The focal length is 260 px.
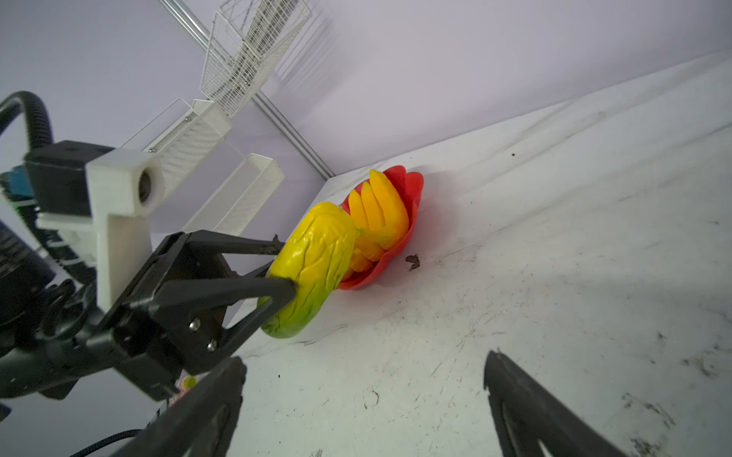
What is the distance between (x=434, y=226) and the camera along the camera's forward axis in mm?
388

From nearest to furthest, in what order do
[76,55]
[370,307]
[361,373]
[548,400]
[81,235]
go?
[548,400], [81,235], [361,373], [370,307], [76,55]

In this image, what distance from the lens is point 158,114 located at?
0.637 m

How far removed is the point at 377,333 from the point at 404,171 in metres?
0.250

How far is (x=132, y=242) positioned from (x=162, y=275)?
2.6 cm

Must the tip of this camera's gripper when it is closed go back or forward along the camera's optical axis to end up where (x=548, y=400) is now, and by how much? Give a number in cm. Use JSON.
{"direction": "back", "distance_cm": 2.7}

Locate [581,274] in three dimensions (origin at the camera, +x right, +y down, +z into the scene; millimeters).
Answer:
(194, 44, 225)

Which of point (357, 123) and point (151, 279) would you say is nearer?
point (151, 279)

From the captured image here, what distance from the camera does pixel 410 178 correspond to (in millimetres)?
427

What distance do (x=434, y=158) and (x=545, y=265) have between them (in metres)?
0.304

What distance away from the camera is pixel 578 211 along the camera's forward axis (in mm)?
261

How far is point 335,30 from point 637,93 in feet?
1.567

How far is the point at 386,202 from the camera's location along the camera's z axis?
0.432 m

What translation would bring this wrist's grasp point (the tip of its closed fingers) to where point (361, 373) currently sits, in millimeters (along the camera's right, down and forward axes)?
(1, 123, 217)

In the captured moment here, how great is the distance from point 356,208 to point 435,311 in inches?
9.44

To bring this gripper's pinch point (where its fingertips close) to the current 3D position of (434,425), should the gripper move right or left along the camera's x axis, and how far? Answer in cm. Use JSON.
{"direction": "right", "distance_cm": 6.6}

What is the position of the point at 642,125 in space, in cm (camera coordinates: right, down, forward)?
(29.8, -9.5, 27.2)

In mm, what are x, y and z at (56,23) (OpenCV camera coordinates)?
(-641, -389, 538)

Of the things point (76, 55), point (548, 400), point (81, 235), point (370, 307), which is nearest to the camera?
point (548, 400)

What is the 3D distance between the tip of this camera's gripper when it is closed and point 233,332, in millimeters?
126

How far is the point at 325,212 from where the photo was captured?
176 mm

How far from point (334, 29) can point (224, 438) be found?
23.47 inches

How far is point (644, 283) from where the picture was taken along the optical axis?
19.5 cm

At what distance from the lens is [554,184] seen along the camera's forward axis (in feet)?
0.976

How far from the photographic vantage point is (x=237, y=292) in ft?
0.536

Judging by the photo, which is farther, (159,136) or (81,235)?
(159,136)
